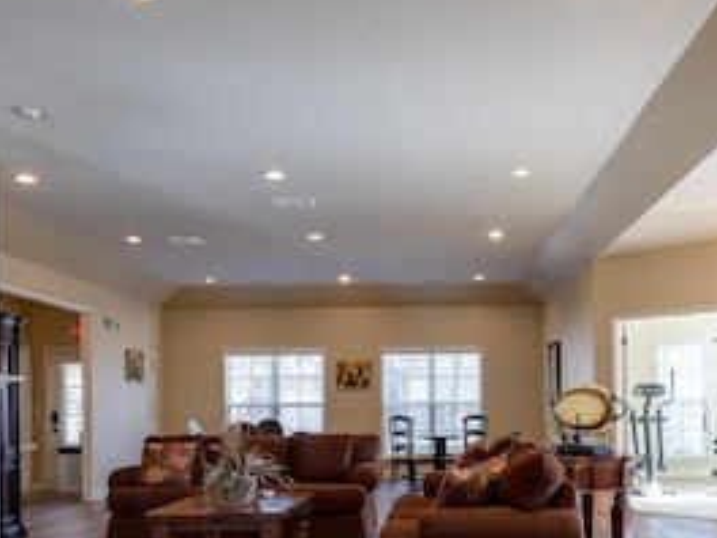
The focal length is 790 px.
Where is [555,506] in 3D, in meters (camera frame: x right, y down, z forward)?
(0.99, 1.19, 3.76)

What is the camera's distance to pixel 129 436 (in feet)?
35.7

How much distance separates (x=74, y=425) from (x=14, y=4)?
8.37 metres

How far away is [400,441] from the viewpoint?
11.8 meters

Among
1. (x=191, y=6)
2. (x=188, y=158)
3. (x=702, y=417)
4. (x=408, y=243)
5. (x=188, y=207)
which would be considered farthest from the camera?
(x=702, y=417)

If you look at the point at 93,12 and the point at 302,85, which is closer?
the point at 93,12

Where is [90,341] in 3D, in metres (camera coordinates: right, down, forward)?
(-3.26, 0.94, 10.05)

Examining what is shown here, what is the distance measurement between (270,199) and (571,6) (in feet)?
12.3

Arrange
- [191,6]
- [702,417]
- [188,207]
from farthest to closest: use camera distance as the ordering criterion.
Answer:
[702,417]
[188,207]
[191,6]

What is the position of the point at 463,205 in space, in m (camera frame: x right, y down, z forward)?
(0.94, -0.53, 7.03)

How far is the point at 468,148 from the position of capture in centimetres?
552

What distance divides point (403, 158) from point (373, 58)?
1643mm

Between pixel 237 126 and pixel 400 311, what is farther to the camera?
pixel 400 311

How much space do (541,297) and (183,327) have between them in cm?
547

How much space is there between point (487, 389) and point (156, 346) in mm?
5036

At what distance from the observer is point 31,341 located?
11.3 meters

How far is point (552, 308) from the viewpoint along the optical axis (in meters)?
10.9

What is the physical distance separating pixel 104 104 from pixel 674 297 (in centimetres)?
520

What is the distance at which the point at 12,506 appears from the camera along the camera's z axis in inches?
278

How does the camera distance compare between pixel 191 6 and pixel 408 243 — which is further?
pixel 408 243

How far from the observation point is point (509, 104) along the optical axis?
4.73 metres

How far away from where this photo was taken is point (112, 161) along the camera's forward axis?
19.5 feet

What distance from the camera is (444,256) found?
9.48m
